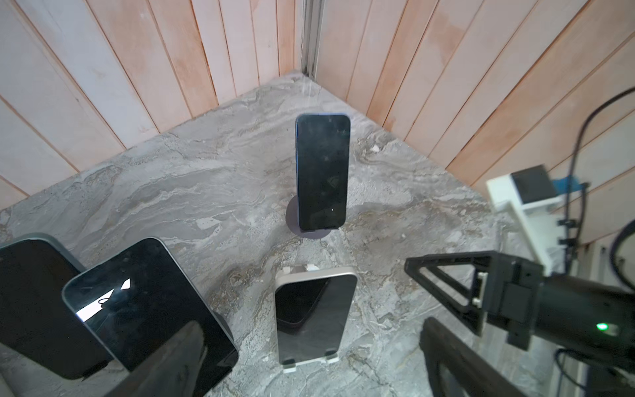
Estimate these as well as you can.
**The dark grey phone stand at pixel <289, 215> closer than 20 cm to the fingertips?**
Nope

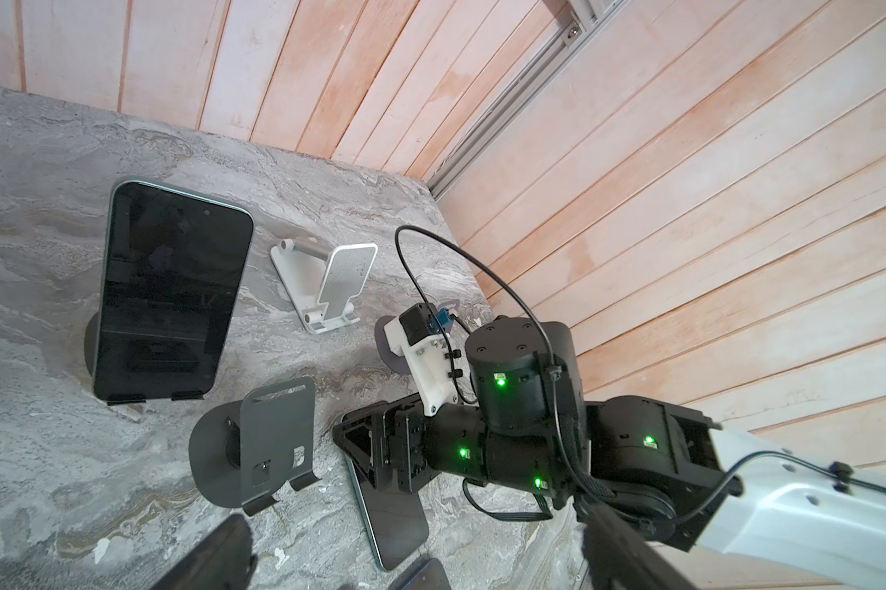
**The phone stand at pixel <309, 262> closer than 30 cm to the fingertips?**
Nope

